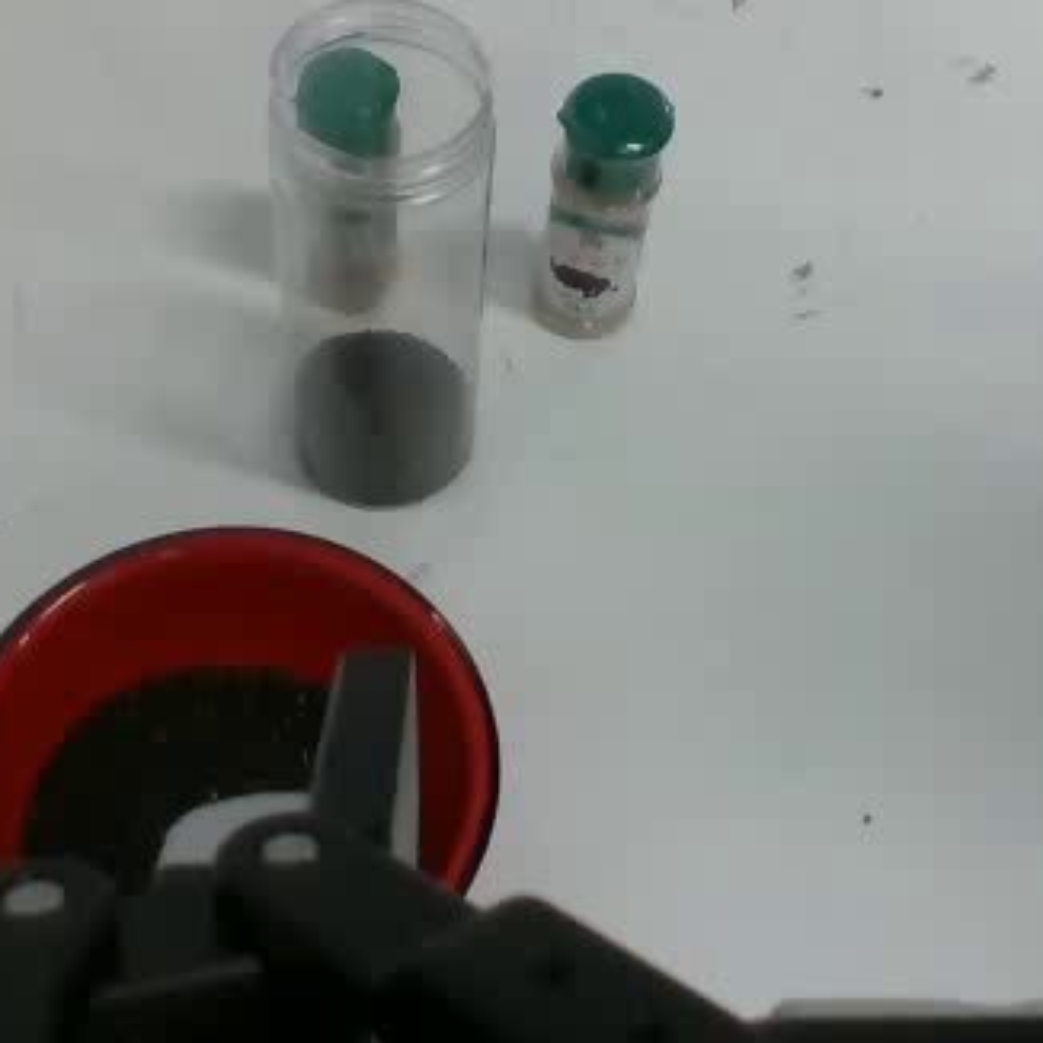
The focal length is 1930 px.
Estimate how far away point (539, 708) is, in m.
0.629
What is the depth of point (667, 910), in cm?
59.6
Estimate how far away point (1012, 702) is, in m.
0.639
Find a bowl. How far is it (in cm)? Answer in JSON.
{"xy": [17, 683], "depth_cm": 56.9}
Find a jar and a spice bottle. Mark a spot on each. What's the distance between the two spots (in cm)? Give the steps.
Jar: pixel (382, 263), depth ≈ 55.0 cm
Spice bottle: pixel (606, 206), depth ≈ 64.6 cm
Difference in the image plane ≈ 7.4 cm
Depth difference = 64.6 - 55.0 = 9.6 cm
Straight-line distance = √(difference in the image plane² + depth difference²) = √(7.4² + 9.6²) = 12.1 cm
